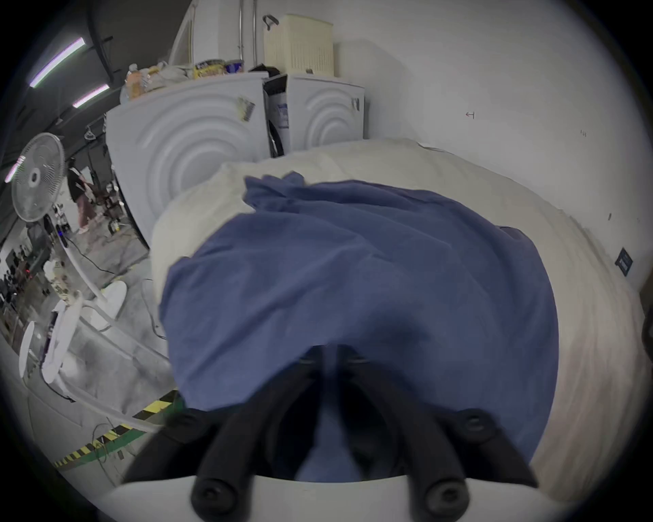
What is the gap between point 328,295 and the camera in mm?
150

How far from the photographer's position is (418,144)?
0.764m

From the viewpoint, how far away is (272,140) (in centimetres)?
70.0

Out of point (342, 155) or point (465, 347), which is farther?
point (342, 155)

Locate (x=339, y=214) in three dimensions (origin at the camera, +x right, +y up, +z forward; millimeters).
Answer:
(15, 54, 219)

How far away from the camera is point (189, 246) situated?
0.787 feet

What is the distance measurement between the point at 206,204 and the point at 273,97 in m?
0.620

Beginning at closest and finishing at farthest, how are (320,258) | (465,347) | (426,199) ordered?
(465,347) → (320,258) → (426,199)

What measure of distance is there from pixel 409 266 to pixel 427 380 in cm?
9.9

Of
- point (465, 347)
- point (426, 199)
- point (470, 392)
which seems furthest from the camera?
point (426, 199)

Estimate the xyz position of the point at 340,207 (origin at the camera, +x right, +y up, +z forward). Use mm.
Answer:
(16, 65, 226)

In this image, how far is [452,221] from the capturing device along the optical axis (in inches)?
8.78

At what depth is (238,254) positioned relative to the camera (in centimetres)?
18.9

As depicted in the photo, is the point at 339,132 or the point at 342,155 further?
the point at 339,132

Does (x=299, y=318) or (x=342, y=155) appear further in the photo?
(x=342, y=155)

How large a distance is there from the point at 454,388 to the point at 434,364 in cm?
2.4

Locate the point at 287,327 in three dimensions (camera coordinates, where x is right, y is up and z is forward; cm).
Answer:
(-3.0, -4.9, 13.8)

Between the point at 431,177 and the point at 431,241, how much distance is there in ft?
0.969

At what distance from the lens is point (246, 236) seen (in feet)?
0.682

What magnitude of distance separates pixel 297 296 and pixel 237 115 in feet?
2.256

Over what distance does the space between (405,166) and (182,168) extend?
0.664m

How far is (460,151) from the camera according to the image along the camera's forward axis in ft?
2.507

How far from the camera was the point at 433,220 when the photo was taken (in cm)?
22.4
